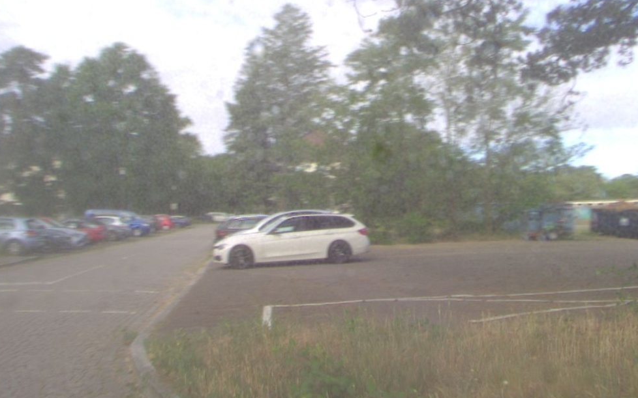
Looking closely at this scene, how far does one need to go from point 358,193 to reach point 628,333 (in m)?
19.4

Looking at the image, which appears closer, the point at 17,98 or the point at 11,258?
the point at 11,258

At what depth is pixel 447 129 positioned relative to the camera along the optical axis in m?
29.6

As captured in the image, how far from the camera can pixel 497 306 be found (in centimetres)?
946

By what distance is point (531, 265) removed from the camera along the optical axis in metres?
15.7

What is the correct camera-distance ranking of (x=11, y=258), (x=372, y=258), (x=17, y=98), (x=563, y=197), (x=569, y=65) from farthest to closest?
(x=17, y=98) > (x=563, y=197) > (x=11, y=258) > (x=372, y=258) > (x=569, y=65)

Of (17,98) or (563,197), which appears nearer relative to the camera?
(563,197)

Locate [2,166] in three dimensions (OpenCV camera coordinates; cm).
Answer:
(-3384, -337, 6909)

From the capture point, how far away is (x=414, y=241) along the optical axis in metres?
26.3

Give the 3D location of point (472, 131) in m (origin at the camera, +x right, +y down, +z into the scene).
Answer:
(7.28, -3.09, 30.20)

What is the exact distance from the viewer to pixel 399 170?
31.2m

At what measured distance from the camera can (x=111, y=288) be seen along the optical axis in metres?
13.4

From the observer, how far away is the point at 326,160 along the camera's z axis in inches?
1044

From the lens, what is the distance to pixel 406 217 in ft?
85.3

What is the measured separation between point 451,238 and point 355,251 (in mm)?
11002

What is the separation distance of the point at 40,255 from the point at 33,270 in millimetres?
5193

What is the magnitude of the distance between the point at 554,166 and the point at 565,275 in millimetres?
15159

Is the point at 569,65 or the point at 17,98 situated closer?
the point at 569,65

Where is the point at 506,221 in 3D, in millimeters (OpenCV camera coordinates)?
(8873, 999, 30093)

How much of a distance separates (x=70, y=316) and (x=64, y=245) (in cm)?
1877

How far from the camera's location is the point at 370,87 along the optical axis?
28.4 metres

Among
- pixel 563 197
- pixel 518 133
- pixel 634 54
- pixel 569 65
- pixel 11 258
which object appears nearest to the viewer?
pixel 634 54

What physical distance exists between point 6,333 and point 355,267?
1020cm
